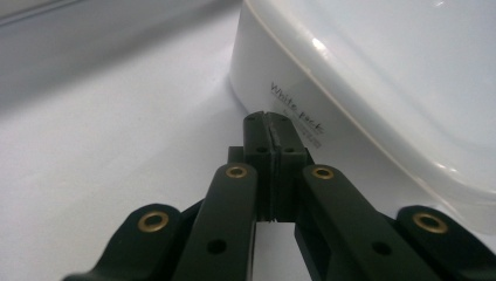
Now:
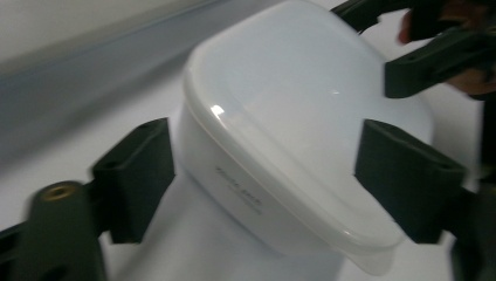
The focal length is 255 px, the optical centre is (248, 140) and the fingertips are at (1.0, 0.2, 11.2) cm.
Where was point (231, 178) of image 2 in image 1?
[287, 98]
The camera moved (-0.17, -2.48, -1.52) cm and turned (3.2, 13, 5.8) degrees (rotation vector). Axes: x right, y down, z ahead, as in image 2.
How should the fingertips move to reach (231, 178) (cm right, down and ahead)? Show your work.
Match in image 1: (287, 98)
Lens distortion: small
Corrected for the turn = (287, 98) rotated by (-3.2, -13, -5.8) degrees = (225, 112)
Disparity in y = 112 - 178 = -66 px
Pixels from centre = 112 - 140 = -28 px
Depth = (focal length * move down - pixels from centre * move ahead) / disparity = (255 * (-2.48) - (-28) * (-1.52)) / (-66) = (-632.4 - 42.56) / (-66) = -674.96 / (-66) = 10.2 cm
Right of the camera = (x - centre x) * depth / focal length = (231 - 248) * 10.2 / 255 = -0.7 cm
Down from the camera = (y - centre y) * depth / focal length = (178 - 140) * 10.2 / 255 = 1.5 cm
From the fingertips = (right, down, depth) - fingertips = (-0.7, 1.5, 10.2) - (1.0, 0.2, 11.2) = (-1.7, 1.3, -1.0) cm
Between the fingers? yes
